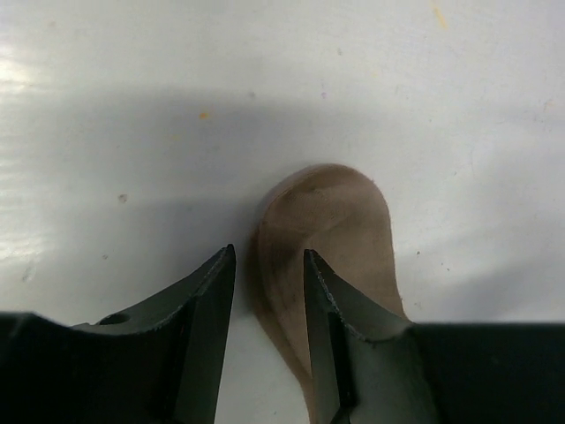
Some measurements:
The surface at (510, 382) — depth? 1.2 inches
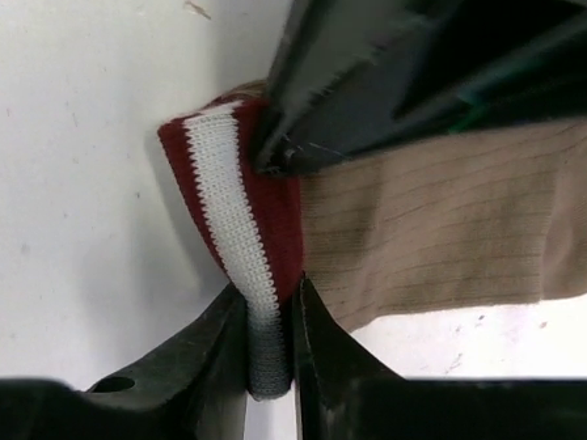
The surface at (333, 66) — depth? 3.4 inches
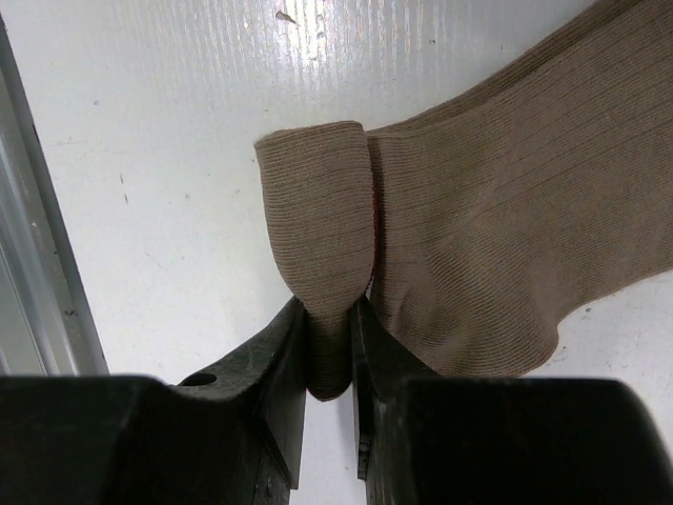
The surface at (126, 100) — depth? 6.0 inches
